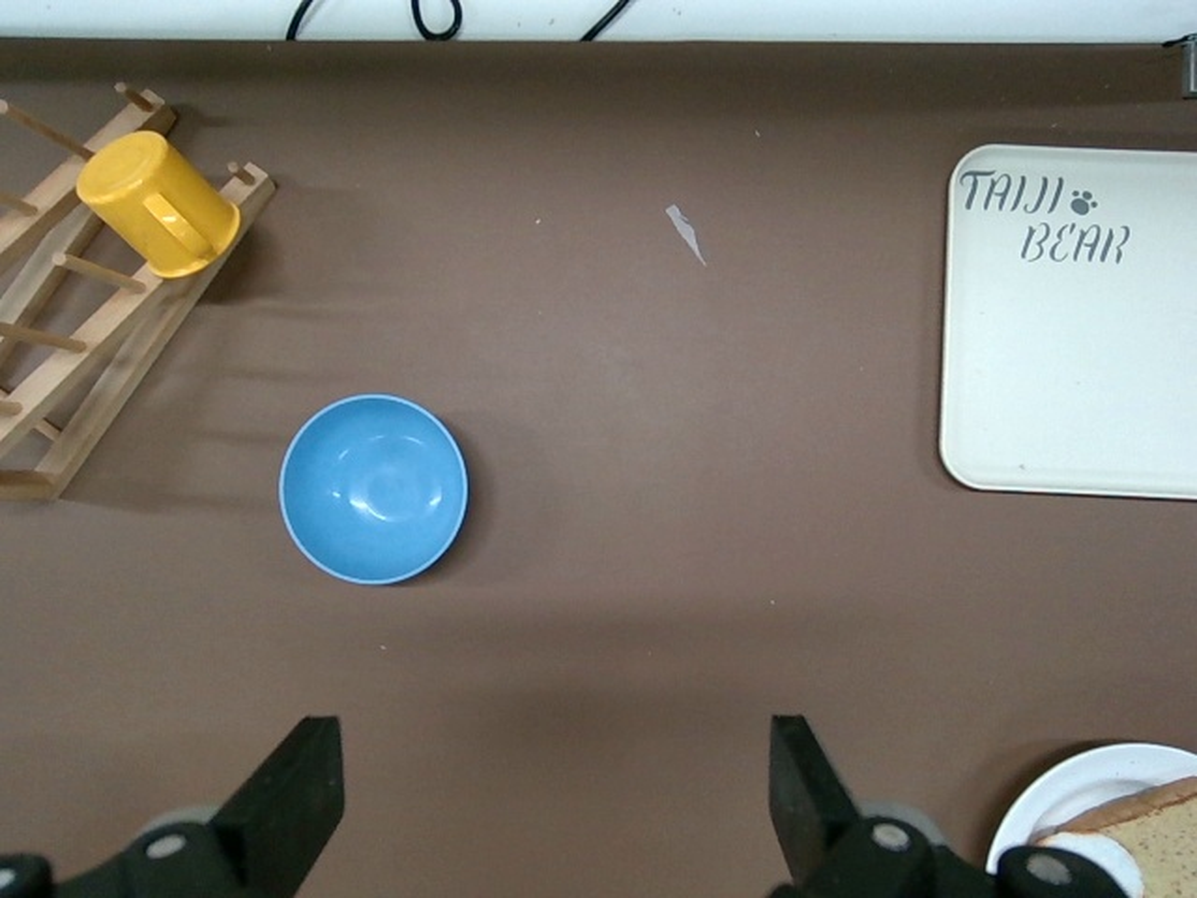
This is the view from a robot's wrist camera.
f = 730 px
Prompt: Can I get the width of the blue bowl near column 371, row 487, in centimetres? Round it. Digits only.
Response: 13

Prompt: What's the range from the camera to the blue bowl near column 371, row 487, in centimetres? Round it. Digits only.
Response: 55

